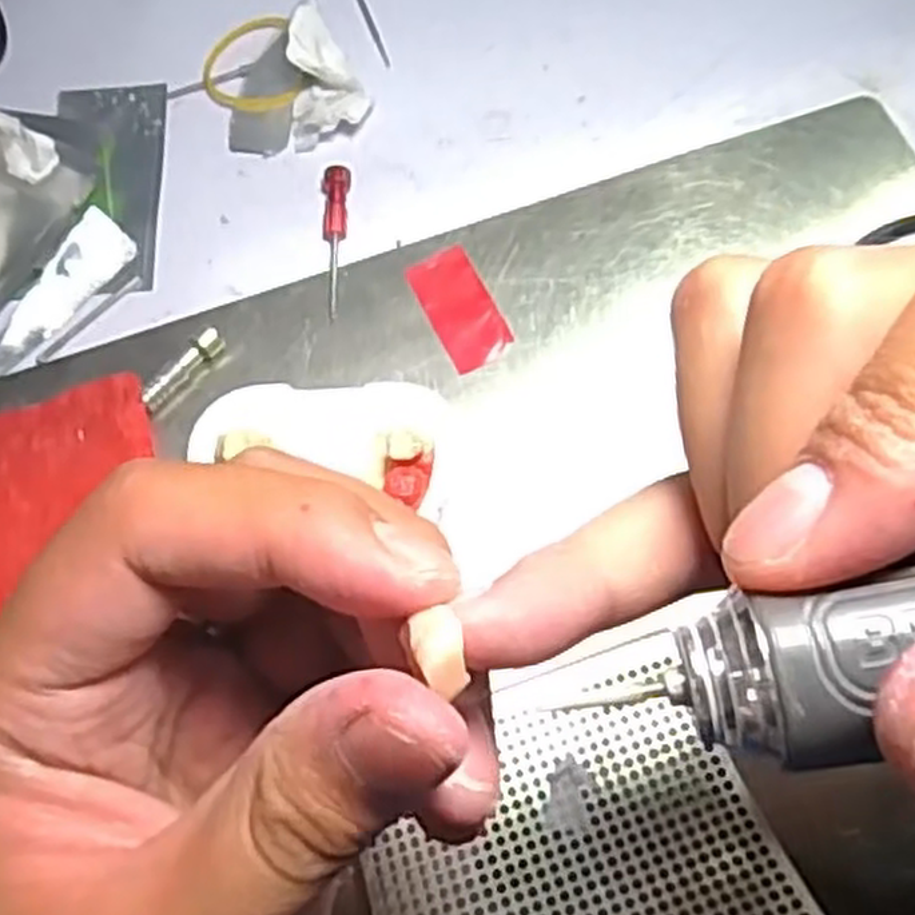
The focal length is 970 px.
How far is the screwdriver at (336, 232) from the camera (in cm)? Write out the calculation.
Edges: (332, 164), (332, 320)
True size parallel to the image plane ≈ 5.4 cm
Size in the image = 320 - 164 = 156 px
Distance = focal length × true size / size in the image = 970 × 5.4 / 156 = 33.6 cm
